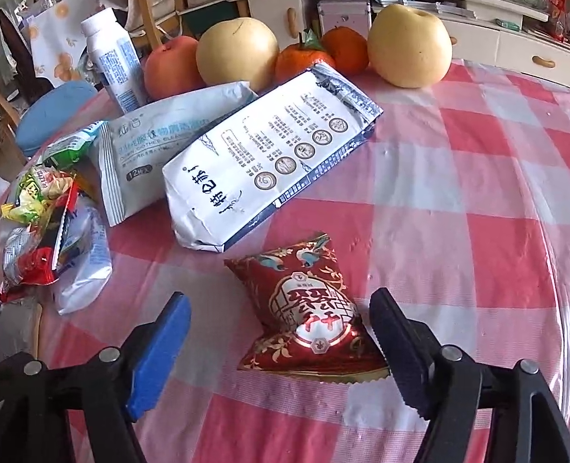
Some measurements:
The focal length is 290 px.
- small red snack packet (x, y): (307,303)
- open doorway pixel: not in the image
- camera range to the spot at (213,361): 4.8 inches
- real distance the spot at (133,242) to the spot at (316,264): 4.8 inches
